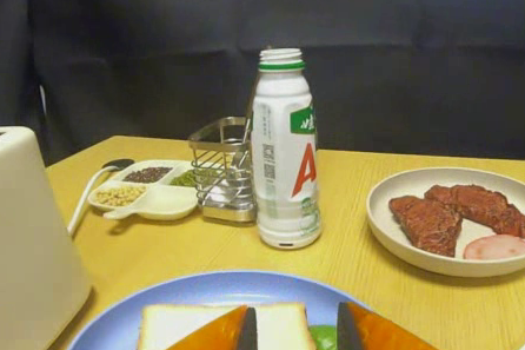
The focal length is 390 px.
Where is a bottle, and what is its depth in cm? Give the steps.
Position in the image: (281, 143)
Opposite edges: (249, 150), (316, 146)
Size in pixels = √((316 - 249)² + (150 - 146)²) = 67 px
Physical size ≈ 5.9 cm
Distance from the camera = focal length · physical size / size in pixels = 390 · 5.9 / 67 = 34.3 cm
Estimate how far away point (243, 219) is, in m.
0.412
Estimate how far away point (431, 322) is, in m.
0.249
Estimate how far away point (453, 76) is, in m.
0.583
